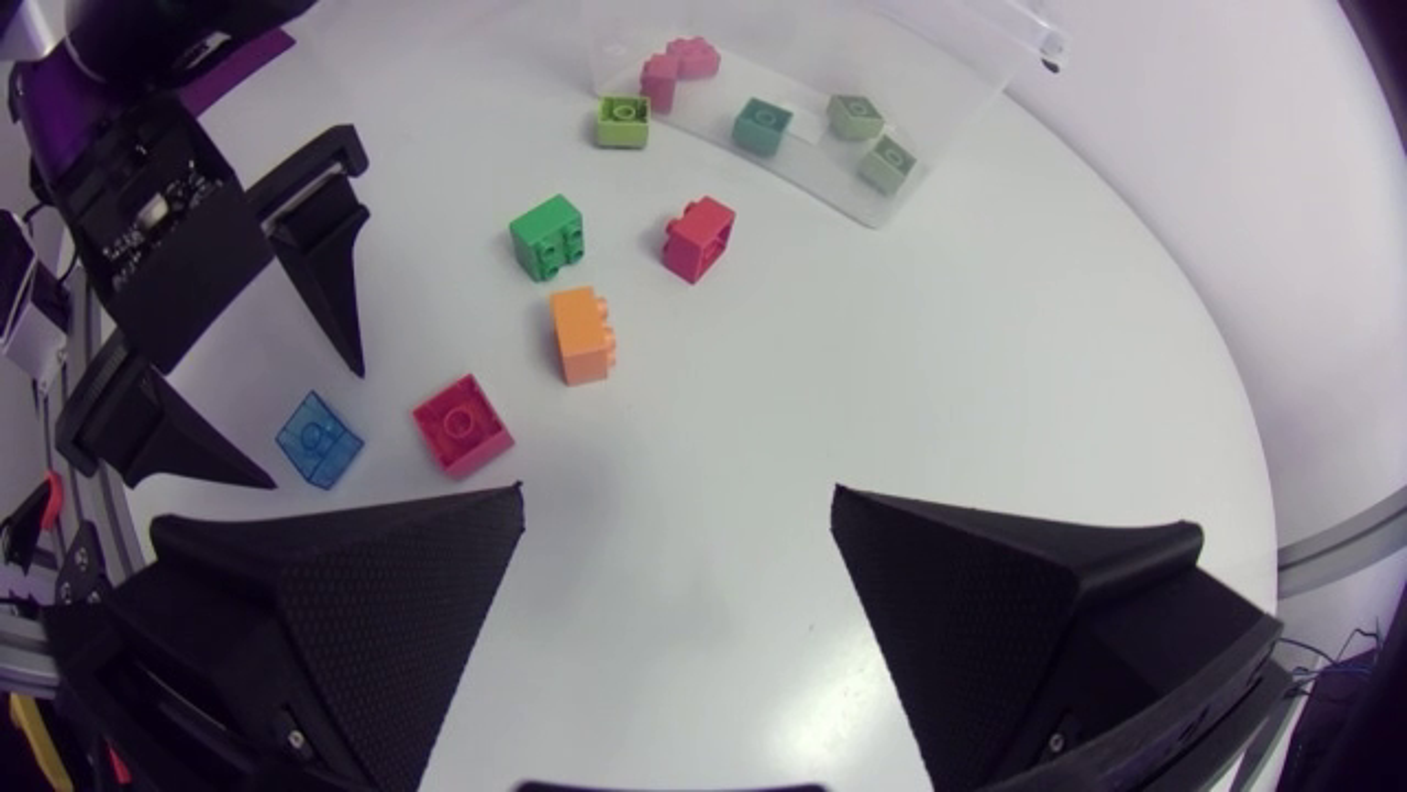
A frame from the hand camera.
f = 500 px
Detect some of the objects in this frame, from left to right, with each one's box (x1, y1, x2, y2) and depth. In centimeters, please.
1. blue toy block: [277, 392, 363, 491]; 17.8 cm
2. red toy block: [413, 376, 514, 477]; 20.0 cm
3. green toy block: [510, 194, 585, 282]; 22.6 cm
4. orange toy block: [550, 286, 616, 385]; 20.3 cm
5. clear plastic container: [583, 0, 1064, 227]; 18.1 cm
6. green toy block: [596, 97, 649, 150]; 28.5 cm
7. pink toy block: [640, 55, 679, 114]; 27.7 cm
8. red toy block: [662, 196, 734, 284]; 23.4 cm
9. pink toy block: [666, 37, 721, 79]; 25.3 cm
10. green toy block: [732, 99, 791, 156]; 27.7 cm
11. green toy block: [827, 95, 884, 141]; 23.3 cm
12. green toy block: [860, 136, 917, 196]; 24.8 cm

